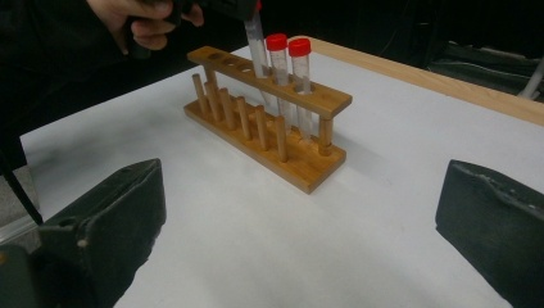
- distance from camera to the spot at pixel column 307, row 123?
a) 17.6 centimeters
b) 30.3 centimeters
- b) 30.3 centimeters
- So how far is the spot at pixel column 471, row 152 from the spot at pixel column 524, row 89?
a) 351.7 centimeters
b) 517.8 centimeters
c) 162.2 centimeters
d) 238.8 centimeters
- c) 162.2 centimeters
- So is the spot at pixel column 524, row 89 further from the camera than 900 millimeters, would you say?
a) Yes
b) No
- a) Yes
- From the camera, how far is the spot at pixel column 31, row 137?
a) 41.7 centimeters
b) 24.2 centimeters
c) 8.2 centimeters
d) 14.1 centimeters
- a) 41.7 centimeters
